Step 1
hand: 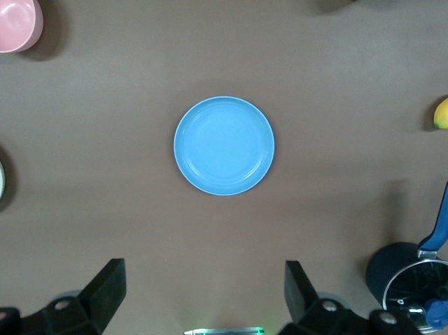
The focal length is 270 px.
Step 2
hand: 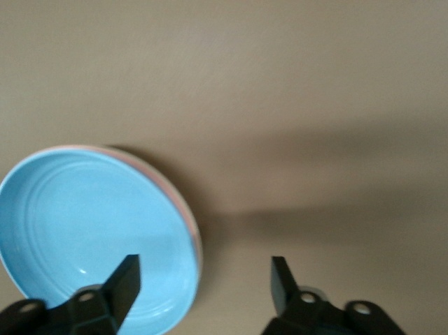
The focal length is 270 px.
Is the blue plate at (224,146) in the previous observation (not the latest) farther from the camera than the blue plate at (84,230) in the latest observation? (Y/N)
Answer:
Y
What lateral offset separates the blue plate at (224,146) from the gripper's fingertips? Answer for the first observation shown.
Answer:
0.012 m right
